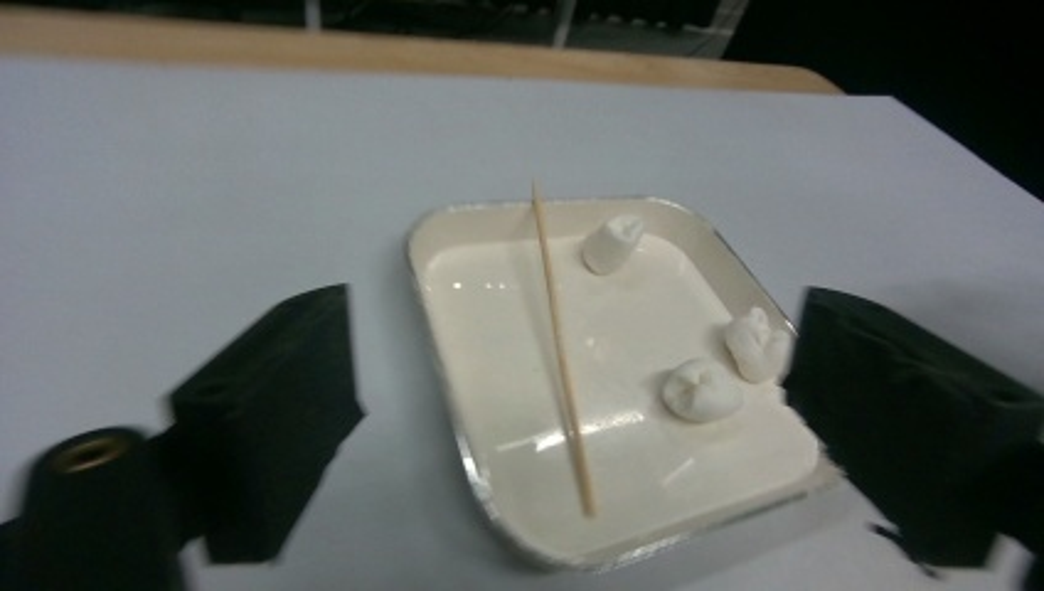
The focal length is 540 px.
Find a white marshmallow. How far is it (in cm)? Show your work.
Location: (611, 245)
Opposite edges: (589, 266), (637, 217)
Size in the image = √((637 − 589)² + (266 − 217)²) = 69 px
Real size ≈ 3.1 cm
Depth = focal length × real size / size in the image = 540 × 3.1 / 69 = 24.3 cm
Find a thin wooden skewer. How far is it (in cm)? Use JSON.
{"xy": [574, 434], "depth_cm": 18.5}
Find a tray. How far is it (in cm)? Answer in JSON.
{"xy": [685, 476], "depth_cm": 18.6}
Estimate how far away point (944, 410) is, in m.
0.064
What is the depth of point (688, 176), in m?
0.327
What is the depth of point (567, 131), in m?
0.331
